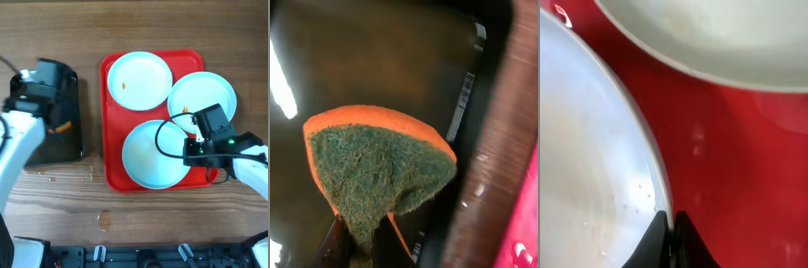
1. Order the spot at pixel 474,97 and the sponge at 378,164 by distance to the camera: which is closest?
The sponge at 378,164 is closer.
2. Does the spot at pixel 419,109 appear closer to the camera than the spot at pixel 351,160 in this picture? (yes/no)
No.
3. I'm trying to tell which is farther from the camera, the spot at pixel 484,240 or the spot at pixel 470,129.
The spot at pixel 484,240 is further.
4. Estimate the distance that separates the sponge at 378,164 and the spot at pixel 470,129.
It comes to 4.9 inches.
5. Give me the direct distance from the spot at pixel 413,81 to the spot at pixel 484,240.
Straight line: 5.7 inches.
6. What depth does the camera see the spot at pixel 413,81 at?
The spot at pixel 413,81 sits about 7.7 inches away.
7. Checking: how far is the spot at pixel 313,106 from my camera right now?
About 7.2 inches.
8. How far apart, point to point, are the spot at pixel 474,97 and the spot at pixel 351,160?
About 5.6 inches.
